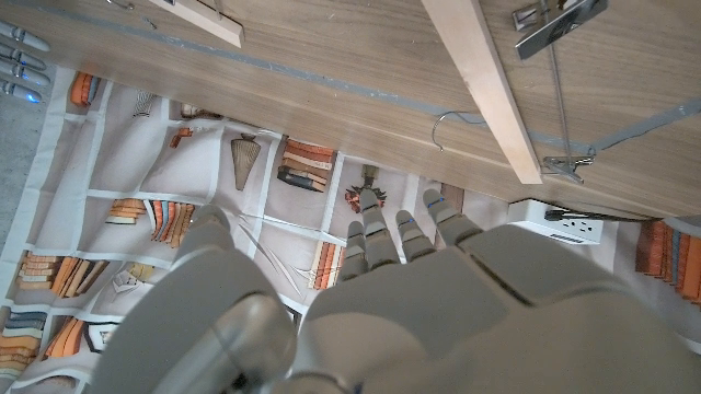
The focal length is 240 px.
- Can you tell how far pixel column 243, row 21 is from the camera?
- About 28.4 cm
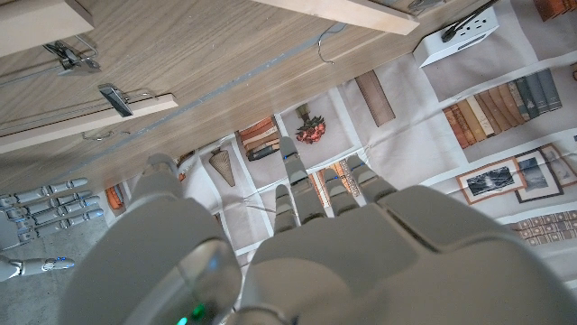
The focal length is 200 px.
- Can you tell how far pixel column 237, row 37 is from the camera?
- About 27.6 cm
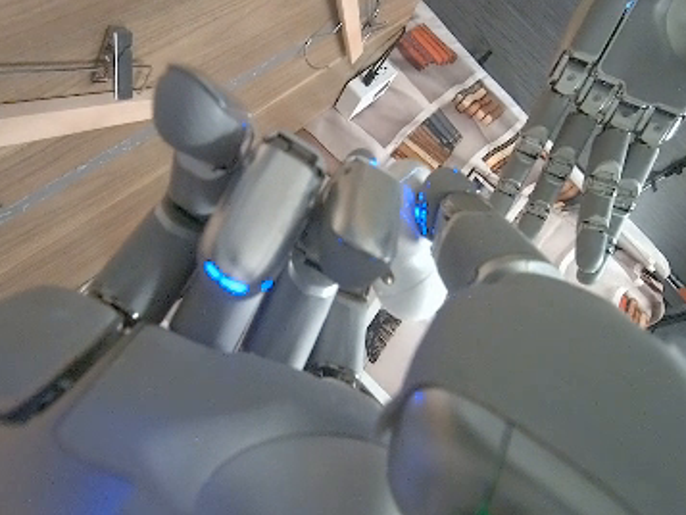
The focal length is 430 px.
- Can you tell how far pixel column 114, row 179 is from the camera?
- About 46.0 cm
